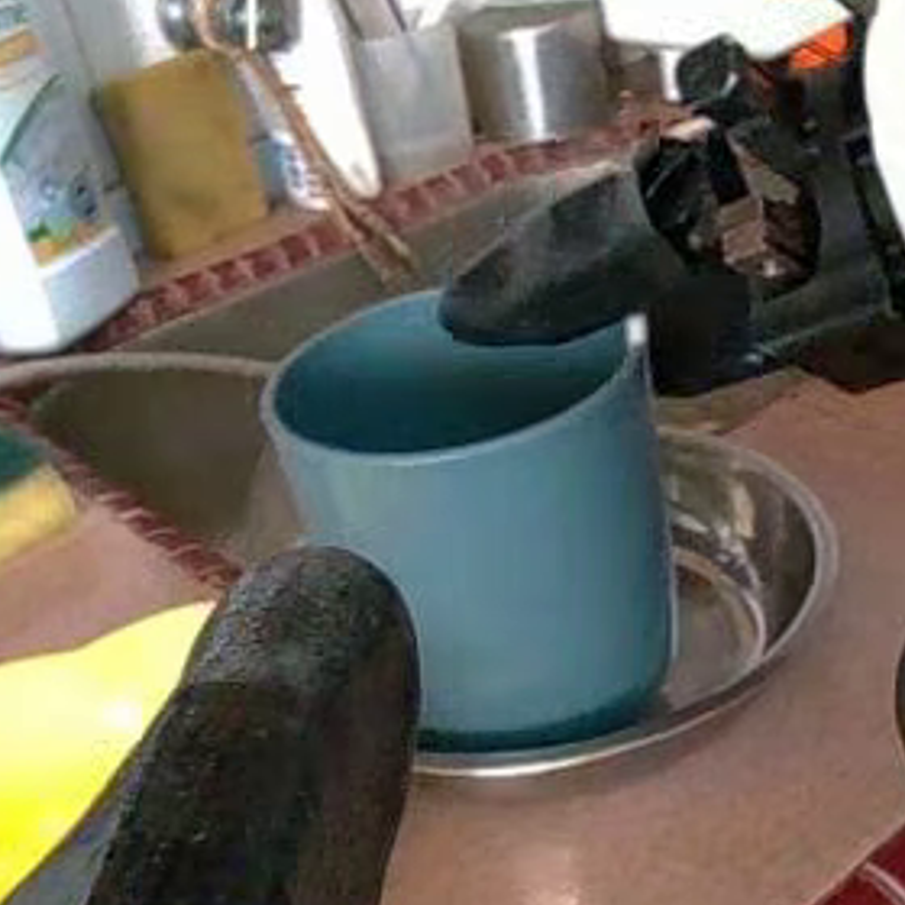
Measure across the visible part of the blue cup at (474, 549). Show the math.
Real span ≈ 9.6 cm
Endpoints: (449, 337), (498, 748)
Apparent span = √((498 − 449)² + (748 − 337)²) = 414 px
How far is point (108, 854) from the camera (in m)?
0.065
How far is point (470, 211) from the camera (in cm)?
73.5
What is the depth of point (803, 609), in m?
0.306
